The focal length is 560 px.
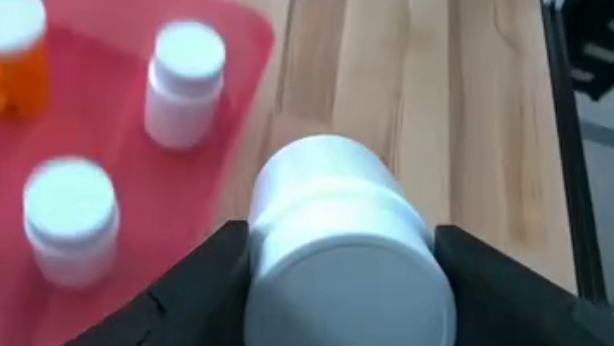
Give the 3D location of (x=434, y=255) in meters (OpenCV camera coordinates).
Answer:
(0.024, 0.015, 0.105)

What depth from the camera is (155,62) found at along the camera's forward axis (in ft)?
0.911

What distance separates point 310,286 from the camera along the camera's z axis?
0.093 meters

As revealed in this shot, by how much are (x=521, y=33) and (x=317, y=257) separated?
437 mm

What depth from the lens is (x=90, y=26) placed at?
347mm

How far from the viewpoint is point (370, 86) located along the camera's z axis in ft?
1.296

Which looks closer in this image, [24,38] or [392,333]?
[392,333]

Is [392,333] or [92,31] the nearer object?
[392,333]

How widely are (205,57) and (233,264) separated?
0.679 ft

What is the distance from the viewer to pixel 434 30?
1.446 ft

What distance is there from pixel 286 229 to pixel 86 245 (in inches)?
6.62

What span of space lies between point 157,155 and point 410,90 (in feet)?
0.614

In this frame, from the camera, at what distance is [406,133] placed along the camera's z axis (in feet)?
1.263

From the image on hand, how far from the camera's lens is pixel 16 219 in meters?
0.287

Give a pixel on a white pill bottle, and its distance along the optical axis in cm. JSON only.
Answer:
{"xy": [339, 276], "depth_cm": 9.3}

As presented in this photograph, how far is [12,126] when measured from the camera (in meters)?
0.309

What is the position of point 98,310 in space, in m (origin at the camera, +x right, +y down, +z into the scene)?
(-0.104, 0.069, 0.278)

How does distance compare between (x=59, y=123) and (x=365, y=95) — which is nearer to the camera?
(x=59, y=123)
